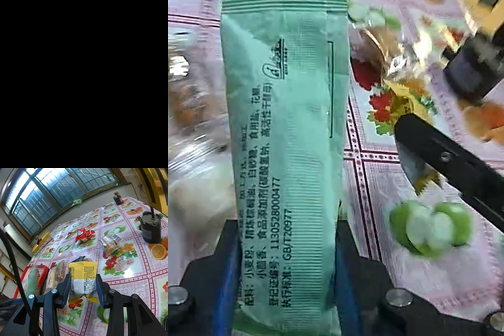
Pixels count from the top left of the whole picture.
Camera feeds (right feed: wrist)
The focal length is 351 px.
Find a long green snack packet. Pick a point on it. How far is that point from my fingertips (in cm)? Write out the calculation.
Where the fingertips would meet: pixel (283, 236), depth ~ 13.1 cm
Long green snack packet: pixel (288, 111), depth ~ 11.4 cm
Forward = object depth - fingertip depth = 11.4 - 13.1 = -1.7 cm
Right of the fingertips ~ 0.2 cm
Down from the fingertips ~ -4.6 cm
Straight-line distance = sqrt(forward**2 + right**2 + down**2) = sqrt((-1.7)**2 + 0.2**2 + (-4.6)**2) = 4.9 cm
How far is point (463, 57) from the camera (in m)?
0.326
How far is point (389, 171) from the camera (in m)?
0.264
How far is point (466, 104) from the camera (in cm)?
34.4
